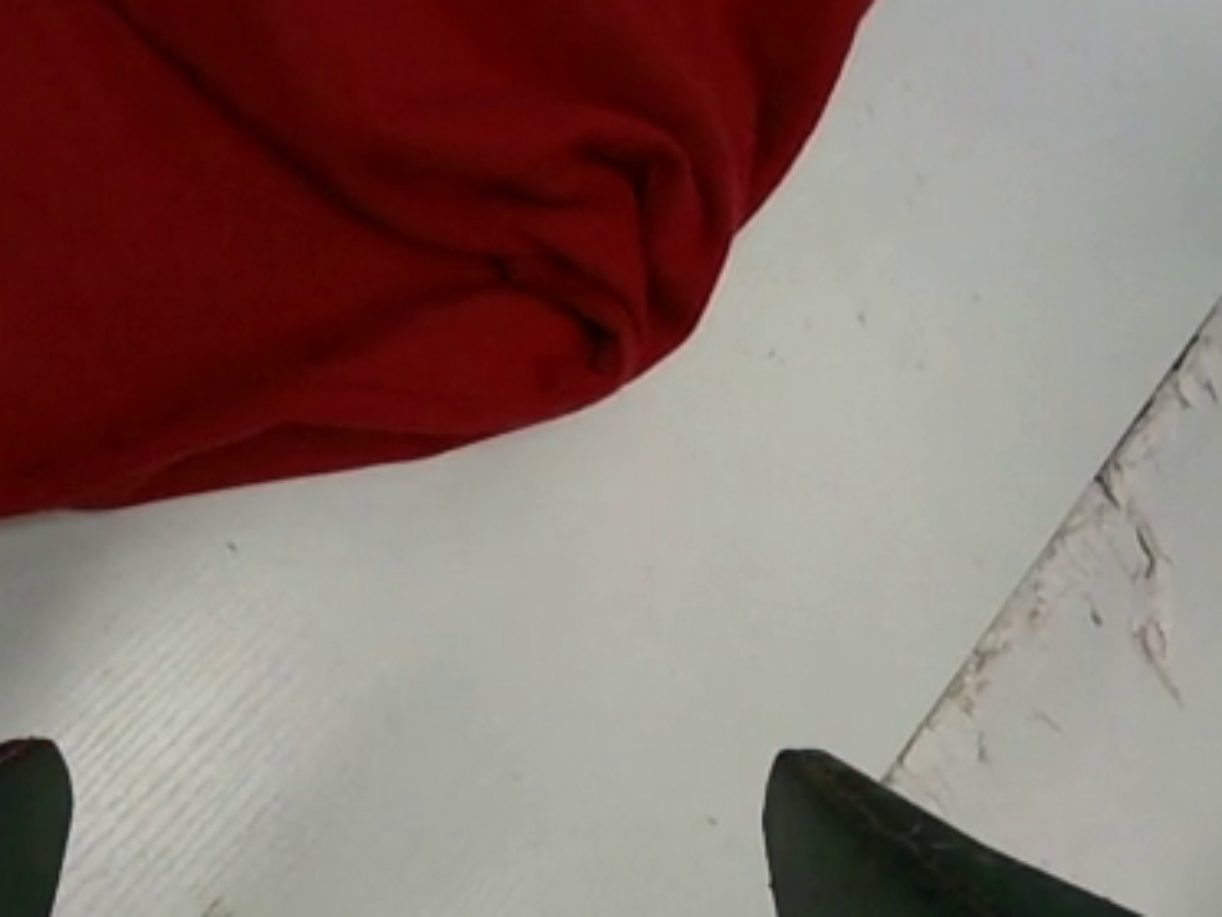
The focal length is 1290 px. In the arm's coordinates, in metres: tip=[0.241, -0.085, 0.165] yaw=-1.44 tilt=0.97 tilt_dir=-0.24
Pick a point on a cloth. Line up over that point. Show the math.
Cloth: at (188, 156)
Going straight down, the gripper lands at: (120, 702)
Offset right in the picture ~ 0.010 m
Offset up in the picture ~ 0.117 m
Picture right, in the arm's axes = (cos(yaw), sin(yaw)) = (cos(-1.44), sin(-1.44)) = (0.130, -0.991)
Picture up, in the arm's axes = (-sin(yaw), cos(yaw)) = (0.991, 0.130)
Move = offset right * picture right + offset up * picture up = 0.010 * (0.130, -0.991) + 0.117 * (0.991, 0.130) = (0.117, 0.005) m
Target = tip + move = (0.241, -0.085) + (0.117, 0.005) = (0.358, -0.080) m
Length of the move = sqrt(0.117**2 + 0.005**2) = 0.117 m
Lined up before the move (within 0.02 m)? 0.117 >= 0.02, so no
